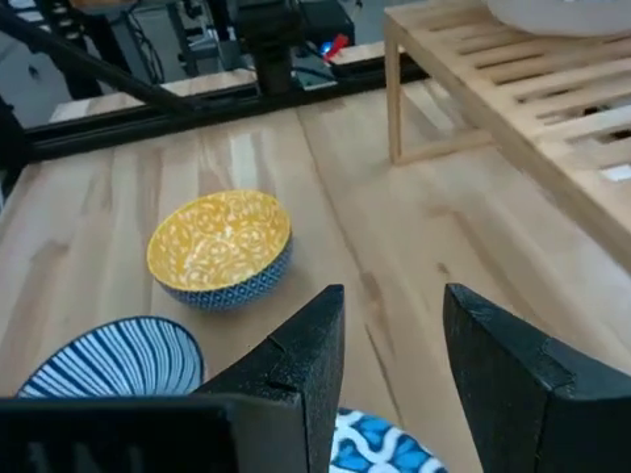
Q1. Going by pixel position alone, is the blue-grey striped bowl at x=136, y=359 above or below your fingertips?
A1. The blue-grey striped bowl at x=136, y=359 appears below the fingertips in the image.

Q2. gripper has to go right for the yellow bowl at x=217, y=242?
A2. nope

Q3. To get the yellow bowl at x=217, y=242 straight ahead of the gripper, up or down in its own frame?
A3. You'd move down.

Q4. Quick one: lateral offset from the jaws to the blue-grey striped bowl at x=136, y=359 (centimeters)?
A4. Probably 17.1 cm left.

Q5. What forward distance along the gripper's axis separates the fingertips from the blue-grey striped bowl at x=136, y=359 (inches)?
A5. Something like 6.2 in.

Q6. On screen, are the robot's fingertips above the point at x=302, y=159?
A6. Nope.

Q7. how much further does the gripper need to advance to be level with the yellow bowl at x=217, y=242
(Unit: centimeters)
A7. 28.3 cm ahead.

